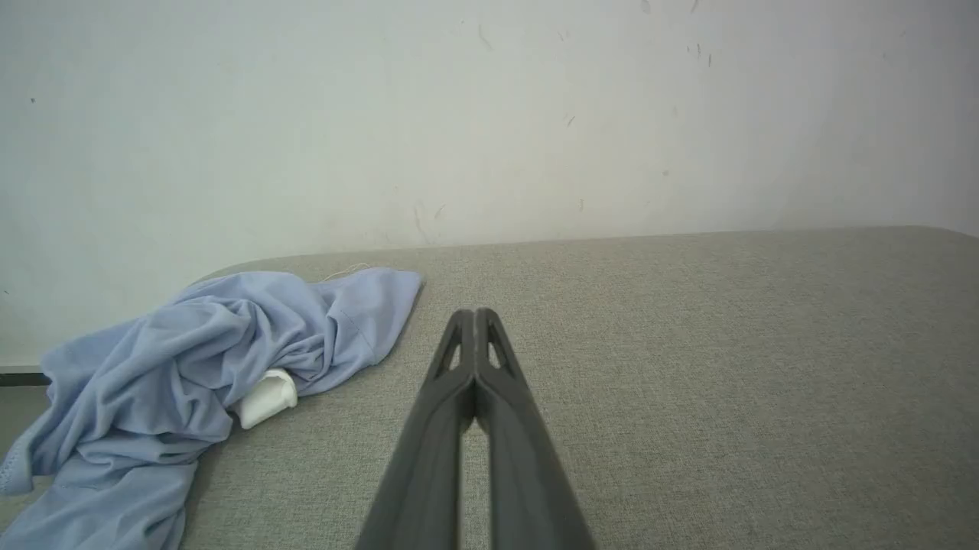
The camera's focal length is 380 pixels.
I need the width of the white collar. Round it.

Around 1 inch.

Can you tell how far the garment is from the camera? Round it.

Around 9 inches.

